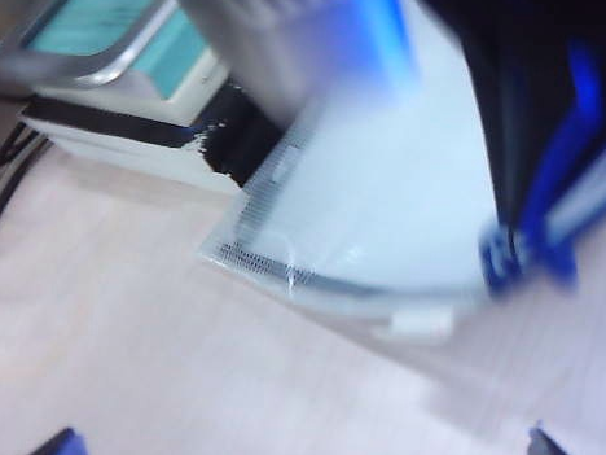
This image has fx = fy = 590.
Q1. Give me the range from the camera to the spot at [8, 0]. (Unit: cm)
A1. 47.7 centimeters.

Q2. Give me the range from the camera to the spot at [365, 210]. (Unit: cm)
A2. 35.6 centimeters.

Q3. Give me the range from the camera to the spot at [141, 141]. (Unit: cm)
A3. 40.9 centimeters.

